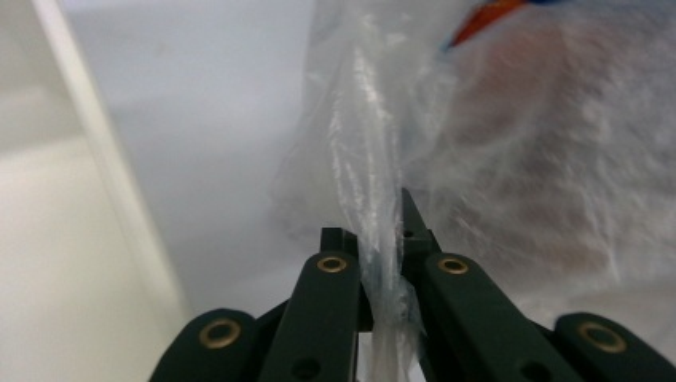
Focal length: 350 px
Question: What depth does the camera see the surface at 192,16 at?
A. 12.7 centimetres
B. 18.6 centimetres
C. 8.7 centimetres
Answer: B

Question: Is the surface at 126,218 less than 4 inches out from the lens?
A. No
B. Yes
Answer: A

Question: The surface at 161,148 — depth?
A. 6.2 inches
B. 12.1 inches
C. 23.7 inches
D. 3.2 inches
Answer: A

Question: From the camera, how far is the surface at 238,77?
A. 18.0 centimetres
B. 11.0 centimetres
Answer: A

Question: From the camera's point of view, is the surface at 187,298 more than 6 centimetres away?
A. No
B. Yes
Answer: B

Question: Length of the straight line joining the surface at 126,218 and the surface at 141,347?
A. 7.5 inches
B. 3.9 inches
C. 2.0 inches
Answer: C

